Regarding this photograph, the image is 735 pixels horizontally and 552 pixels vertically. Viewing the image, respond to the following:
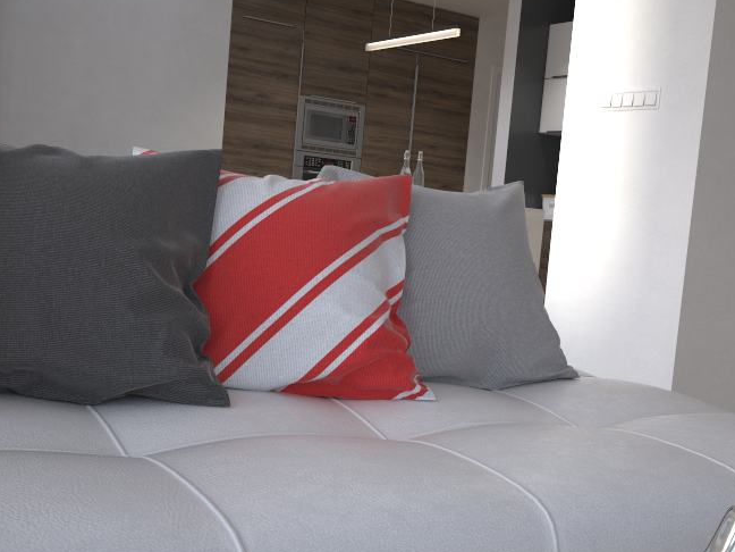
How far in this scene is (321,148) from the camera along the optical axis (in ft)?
28.3

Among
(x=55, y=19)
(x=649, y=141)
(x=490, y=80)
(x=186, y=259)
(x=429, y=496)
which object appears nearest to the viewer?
(x=429, y=496)

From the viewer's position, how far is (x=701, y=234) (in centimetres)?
356

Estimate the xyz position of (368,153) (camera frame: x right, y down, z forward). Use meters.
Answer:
(0.01, -1.00, 8.34)

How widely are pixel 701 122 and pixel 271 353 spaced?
235cm

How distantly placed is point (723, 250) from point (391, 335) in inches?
89.4

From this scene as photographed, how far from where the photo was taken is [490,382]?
202 cm

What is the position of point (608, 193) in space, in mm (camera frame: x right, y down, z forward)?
(943, -323, 3890)

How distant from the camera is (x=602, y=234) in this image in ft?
12.8

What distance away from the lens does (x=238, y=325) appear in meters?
1.68

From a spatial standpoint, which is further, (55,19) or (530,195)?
(530,195)

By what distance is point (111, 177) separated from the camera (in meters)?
1.64

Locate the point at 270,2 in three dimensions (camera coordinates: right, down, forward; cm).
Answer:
(-73, -206, 779)

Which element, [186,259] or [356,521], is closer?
[356,521]

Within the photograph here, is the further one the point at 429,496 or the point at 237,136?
the point at 237,136

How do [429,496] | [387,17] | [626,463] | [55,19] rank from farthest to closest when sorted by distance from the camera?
[387,17]
[55,19]
[626,463]
[429,496]

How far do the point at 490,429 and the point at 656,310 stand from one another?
2.25m

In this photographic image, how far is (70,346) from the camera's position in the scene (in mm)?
1498

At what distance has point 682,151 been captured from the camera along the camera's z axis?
3.57m

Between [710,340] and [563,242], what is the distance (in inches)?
29.9

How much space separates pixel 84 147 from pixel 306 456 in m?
6.31

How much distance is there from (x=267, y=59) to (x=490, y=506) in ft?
22.8

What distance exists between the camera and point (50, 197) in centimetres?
157
